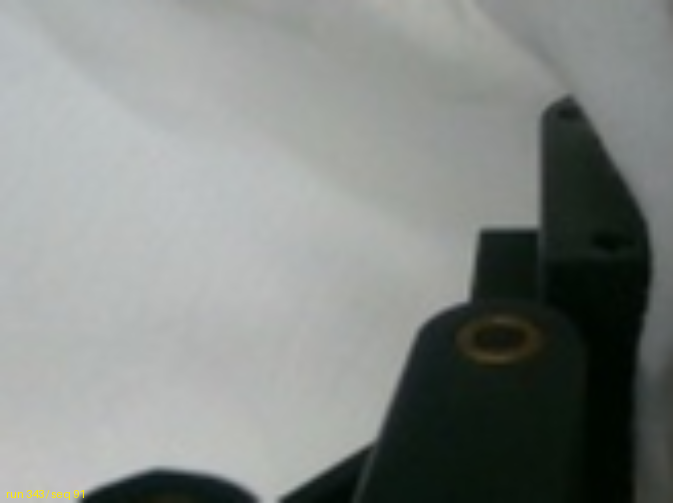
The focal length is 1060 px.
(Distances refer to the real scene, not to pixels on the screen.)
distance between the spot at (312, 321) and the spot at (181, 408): 2 cm.
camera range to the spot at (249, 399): 15 cm.
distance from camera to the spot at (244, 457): 14 cm.
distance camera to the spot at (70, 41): 17 cm.
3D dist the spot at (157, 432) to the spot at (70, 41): 6 cm.
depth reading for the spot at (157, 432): 15 cm.
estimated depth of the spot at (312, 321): 15 cm.
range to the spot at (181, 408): 15 cm.
